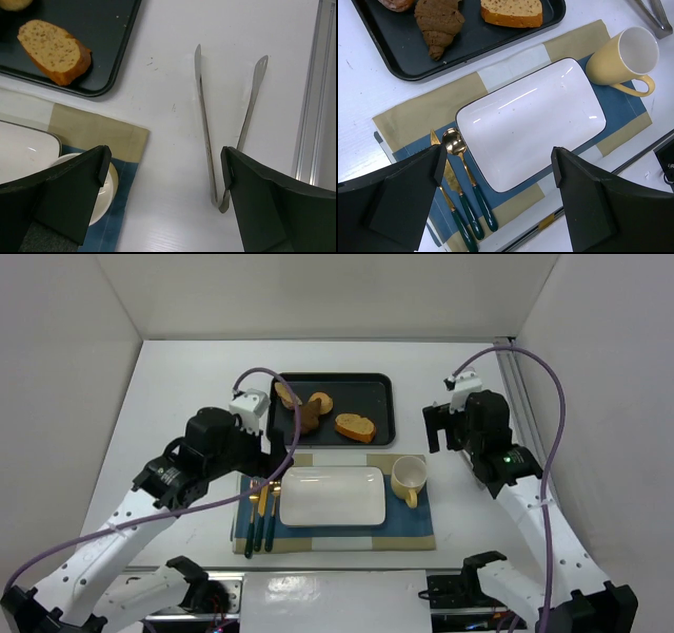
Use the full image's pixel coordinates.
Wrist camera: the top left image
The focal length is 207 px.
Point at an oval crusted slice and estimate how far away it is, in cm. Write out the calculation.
Location: (53, 50)
Endpoints: (22, 25), (82, 74)
Size in the image = √((82 - 22)² + (74 - 25)²) = 77 px
Actual size ≈ 11.6 cm
Distance = focal length × actual size / size in the image = 207 × 11.6 / 77 = 31.2 cm
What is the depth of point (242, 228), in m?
0.112
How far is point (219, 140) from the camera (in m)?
0.353
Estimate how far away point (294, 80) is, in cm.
38.7
